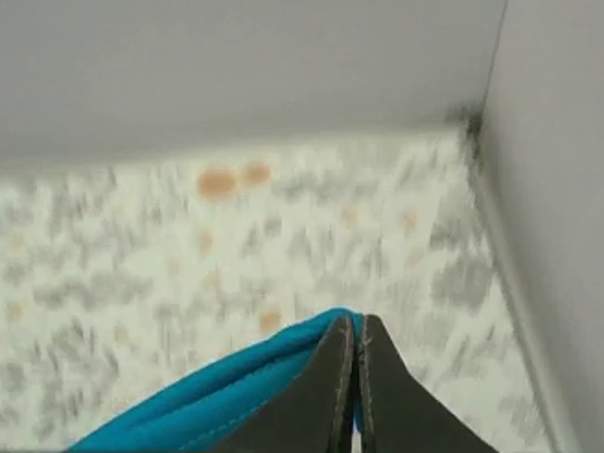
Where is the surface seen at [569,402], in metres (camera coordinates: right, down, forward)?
(0.226, 0.148, 0.590)

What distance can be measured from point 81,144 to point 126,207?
0.298 ft

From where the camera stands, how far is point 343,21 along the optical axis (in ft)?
2.199

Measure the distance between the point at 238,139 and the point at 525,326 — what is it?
34.8 cm

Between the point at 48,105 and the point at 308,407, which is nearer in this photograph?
the point at 308,407

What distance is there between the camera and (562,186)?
22.49 inches

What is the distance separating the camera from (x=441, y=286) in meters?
0.735

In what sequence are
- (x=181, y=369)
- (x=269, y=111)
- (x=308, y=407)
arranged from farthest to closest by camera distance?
(x=269, y=111) > (x=181, y=369) > (x=308, y=407)

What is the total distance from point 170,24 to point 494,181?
1.144ft

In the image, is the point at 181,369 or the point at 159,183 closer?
the point at 181,369

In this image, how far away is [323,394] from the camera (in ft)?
0.328

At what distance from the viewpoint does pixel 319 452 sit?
8.0cm

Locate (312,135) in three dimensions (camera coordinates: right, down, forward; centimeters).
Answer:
(1.2, -9.6, 77.2)

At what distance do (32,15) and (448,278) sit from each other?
459 mm

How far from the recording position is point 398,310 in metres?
0.718

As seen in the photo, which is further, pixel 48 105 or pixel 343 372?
pixel 48 105

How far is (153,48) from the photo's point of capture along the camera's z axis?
2.207ft

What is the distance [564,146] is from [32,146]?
50.9cm

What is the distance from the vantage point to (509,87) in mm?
670

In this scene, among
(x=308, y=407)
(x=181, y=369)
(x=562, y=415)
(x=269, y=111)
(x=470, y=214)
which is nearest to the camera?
(x=308, y=407)

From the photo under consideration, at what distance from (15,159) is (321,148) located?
0.311 metres

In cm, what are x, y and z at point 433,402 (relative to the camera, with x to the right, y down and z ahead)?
(1.8, 2.4, 9.6)

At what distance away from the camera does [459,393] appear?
2.152 ft
